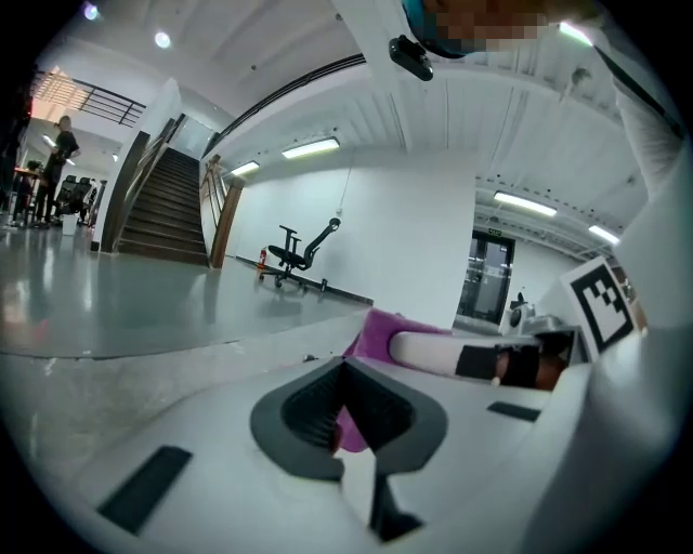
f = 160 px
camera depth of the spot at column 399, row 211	208 centimeters
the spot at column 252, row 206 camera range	361 centimeters
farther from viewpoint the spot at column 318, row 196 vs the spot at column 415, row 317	The spot at column 318, row 196
